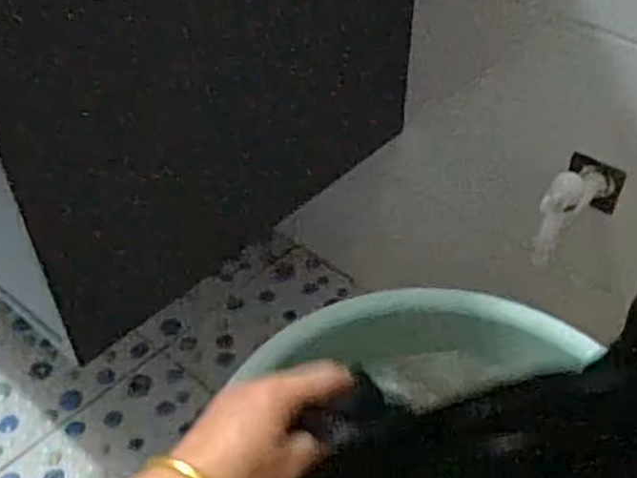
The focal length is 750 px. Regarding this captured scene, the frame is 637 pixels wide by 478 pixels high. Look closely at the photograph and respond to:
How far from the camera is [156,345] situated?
1.082 metres

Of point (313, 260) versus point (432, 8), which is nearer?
point (432, 8)

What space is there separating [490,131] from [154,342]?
56.3 cm

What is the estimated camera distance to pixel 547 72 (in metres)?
0.777

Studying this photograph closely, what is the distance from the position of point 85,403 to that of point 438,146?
1.899 ft

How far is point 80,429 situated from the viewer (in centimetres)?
98.1

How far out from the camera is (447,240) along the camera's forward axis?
93.2 centimetres

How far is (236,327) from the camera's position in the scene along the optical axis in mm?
1111

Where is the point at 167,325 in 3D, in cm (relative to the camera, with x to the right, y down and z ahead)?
(-22.3, 12.9, 110.9)

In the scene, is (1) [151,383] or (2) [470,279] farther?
(1) [151,383]

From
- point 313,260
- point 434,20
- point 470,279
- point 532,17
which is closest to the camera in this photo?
point 532,17

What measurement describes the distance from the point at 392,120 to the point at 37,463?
0.617 m

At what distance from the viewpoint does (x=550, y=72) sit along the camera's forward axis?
0.773 meters

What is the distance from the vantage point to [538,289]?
2.874ft

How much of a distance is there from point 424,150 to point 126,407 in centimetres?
52.1

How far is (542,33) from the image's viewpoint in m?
0.759

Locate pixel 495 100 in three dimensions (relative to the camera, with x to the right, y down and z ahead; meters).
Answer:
(0.198, -0.154, 0.832)

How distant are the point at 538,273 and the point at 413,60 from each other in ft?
0.948

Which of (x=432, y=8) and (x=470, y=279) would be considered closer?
(x=432, y=8)

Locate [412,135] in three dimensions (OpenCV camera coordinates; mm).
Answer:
(115, -127, 909)

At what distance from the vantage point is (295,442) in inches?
15.55

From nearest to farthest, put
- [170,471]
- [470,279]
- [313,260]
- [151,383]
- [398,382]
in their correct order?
[170,471] < [398,382] < [470,279] < [151,383] < [313,260]

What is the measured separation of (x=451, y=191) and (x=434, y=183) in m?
0.024
